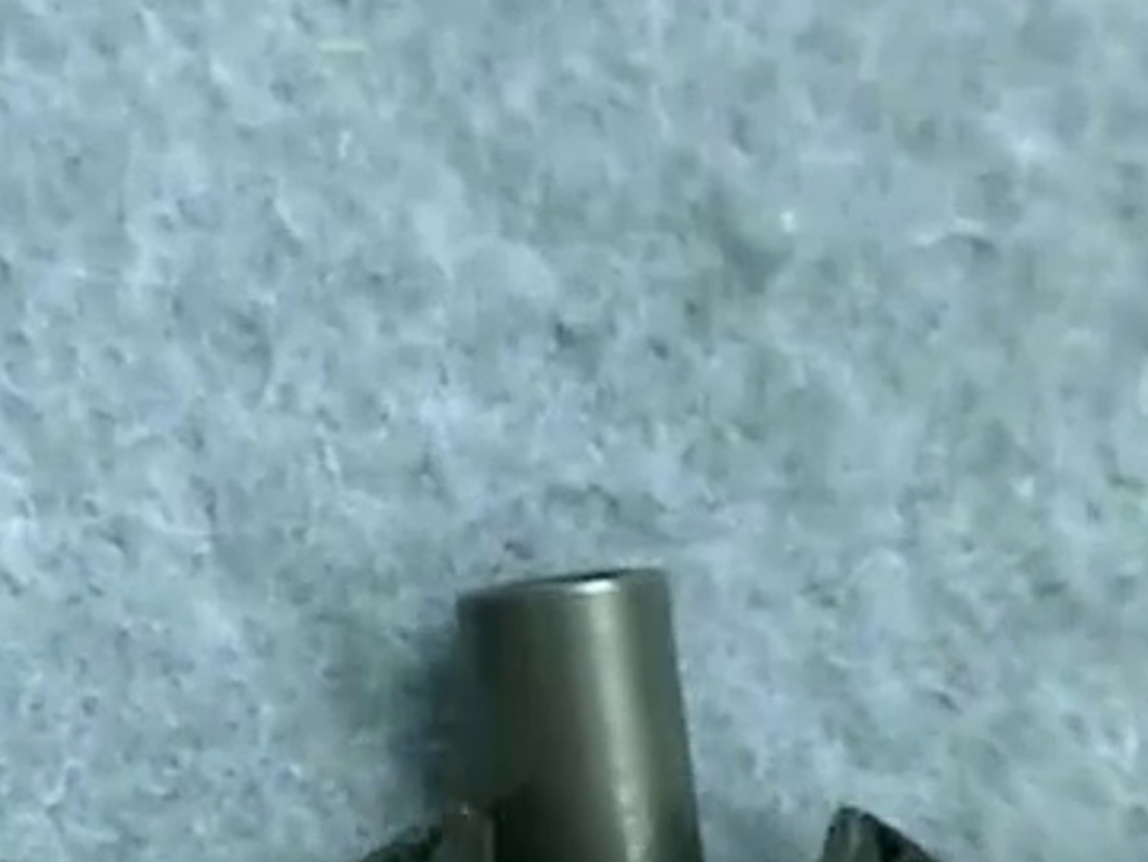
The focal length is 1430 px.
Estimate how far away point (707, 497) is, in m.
0.130
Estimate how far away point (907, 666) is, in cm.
12.9
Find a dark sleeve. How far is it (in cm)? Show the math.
Position in the image: (586, 758)
Edges: (484, 800), (692, 773)
Span in pixels = √((692 − 484)² + (800 − 773)²) = 210 px
Actual span ≈ 1.7 cm
Depth = focal length × actual span ÷ span in pixels = 1430 × 1.7 ÷ 210 = 11.6 cm
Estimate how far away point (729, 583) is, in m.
0.130
